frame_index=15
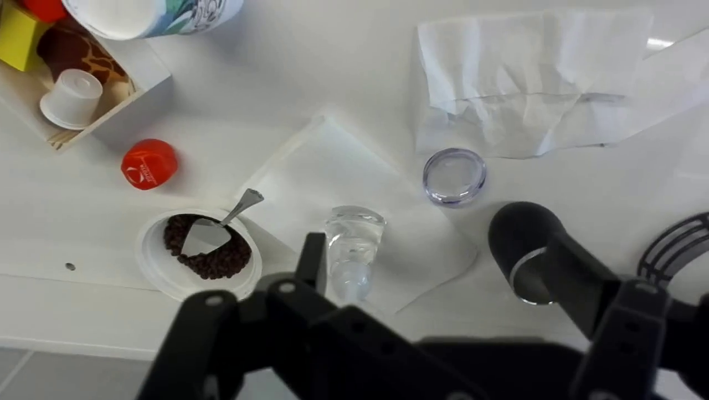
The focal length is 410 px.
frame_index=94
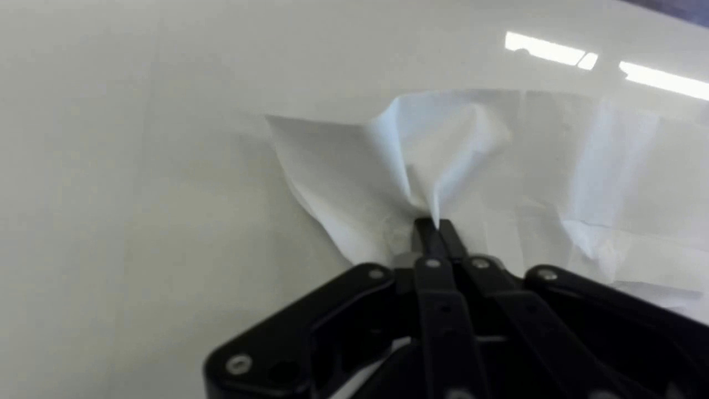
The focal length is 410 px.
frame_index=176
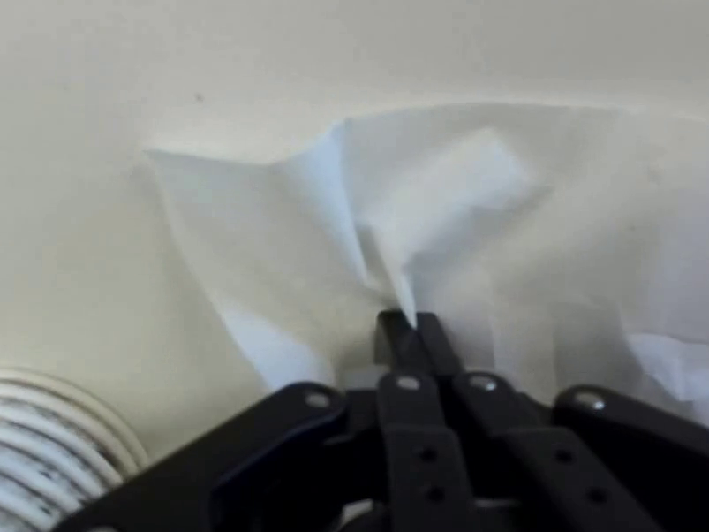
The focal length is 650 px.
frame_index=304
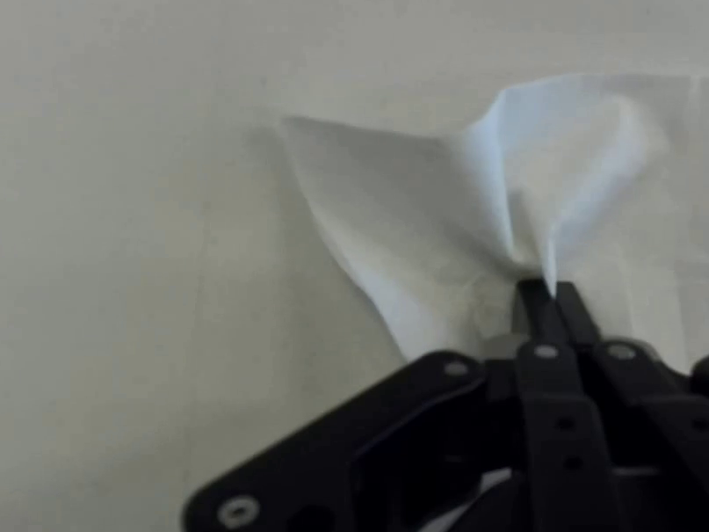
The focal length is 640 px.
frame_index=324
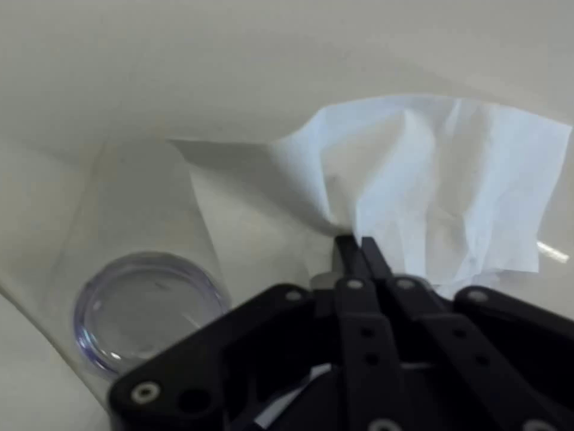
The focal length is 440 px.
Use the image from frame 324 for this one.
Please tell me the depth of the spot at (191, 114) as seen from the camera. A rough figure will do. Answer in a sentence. The distance from the camera to the spot at (191, 114) is 8 inches.
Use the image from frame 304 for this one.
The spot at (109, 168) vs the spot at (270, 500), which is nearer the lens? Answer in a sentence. In the depth comparison of the spot at (109, 168) and the spot at (270, 500), the closer one is the spot at (270, 500).
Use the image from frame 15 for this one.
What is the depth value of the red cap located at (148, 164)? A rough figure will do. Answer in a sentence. From where the picture was taken, the red cap located at (148, 164) is about 18 inches away.
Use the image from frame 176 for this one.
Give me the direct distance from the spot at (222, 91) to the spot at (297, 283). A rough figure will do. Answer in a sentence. A string stretched from the spot at (222, 91) to the spot at (297, 283) would measure 2 inches.
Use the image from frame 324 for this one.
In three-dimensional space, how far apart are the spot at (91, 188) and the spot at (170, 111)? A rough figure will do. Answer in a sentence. The spot at (91, 188) and the spot at (170, 111) are 2 inches apart.
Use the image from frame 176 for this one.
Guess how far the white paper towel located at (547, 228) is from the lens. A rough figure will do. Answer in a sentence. The white paper towel located at (547, 228) sits 7 inches from the camera.
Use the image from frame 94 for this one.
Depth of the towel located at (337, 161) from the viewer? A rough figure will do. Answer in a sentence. The camera's distance to the towel located at (337, 161) comes out to 6 inches.
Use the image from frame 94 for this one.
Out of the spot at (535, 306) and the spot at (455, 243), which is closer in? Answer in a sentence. Depth-wise, of the spot at (535, 306) and the spot at (455, 243), the nearer is the spot at (535, 306).
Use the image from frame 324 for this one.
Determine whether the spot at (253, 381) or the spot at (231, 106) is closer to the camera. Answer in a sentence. Comparing how far the spot at (253, 381) and the spot at (231, 106) are from the camera, the nearer is the spot at (253, 381).
